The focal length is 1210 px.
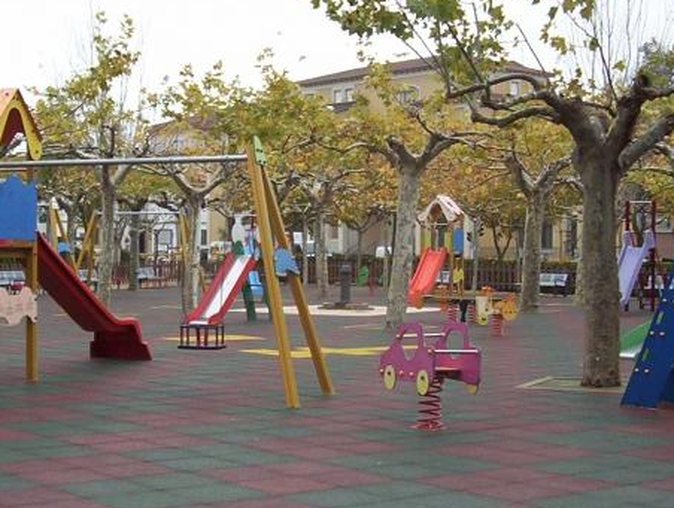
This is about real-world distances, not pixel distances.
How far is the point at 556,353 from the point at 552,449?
32.7 feet

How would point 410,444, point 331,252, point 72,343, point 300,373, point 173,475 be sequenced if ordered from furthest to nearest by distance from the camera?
point 331,252 → point 72,343 → point 300,373 → point 410,444 → point 173,475

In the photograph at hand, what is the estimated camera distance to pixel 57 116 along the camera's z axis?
30661 mm

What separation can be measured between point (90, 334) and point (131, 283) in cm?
2436

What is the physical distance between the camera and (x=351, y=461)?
30.7ft

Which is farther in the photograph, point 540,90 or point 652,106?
point 652,106

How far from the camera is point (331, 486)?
326 inches

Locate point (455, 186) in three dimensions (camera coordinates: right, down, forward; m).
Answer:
(4.66, -2.63, 47.81)

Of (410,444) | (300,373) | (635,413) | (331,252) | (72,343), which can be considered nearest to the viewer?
(410,444)

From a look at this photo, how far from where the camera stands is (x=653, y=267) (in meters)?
30.3

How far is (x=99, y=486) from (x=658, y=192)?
103 ft

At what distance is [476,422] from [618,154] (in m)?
4.29

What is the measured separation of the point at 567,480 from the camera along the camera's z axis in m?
8.61

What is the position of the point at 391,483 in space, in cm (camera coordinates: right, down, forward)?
(38, 161, 843)

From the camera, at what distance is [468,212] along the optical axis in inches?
2090

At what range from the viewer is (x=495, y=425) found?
1141 cm

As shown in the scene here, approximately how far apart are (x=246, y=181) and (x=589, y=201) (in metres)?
24.7

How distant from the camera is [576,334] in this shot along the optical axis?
970 inches

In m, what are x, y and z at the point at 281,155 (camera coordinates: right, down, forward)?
(-1.31, -2.30, 28.35)

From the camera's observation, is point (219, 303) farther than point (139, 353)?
Yes

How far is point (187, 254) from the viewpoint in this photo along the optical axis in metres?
28.4

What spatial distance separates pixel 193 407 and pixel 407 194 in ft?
40.0

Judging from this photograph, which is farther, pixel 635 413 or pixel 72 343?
pixel 72 343
